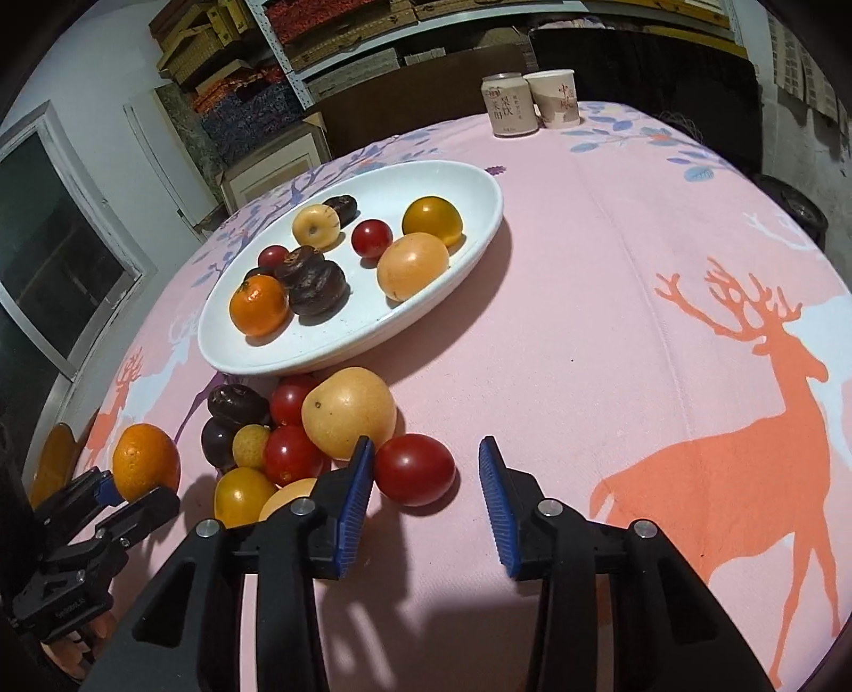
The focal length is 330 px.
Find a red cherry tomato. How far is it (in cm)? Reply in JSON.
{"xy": [414, 468], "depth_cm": 10.9}
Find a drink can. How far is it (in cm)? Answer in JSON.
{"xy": [509, 103], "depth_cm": 31.0}
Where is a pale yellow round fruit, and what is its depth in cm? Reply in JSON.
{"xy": [349, 412], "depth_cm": 12.2}
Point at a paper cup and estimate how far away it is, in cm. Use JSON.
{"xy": [554, 98], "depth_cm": 29.8}
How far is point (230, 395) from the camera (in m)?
0.155
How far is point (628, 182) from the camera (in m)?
0.211
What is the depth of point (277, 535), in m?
0.065
